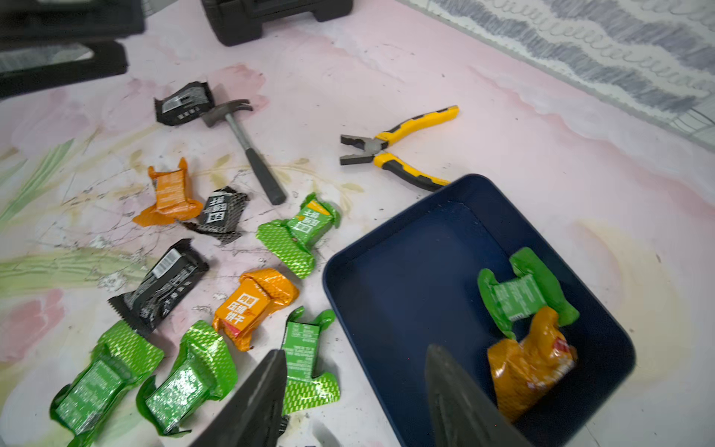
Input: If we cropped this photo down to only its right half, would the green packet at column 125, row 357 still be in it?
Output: no
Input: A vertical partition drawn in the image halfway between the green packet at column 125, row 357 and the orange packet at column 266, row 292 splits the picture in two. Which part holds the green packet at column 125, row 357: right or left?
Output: left
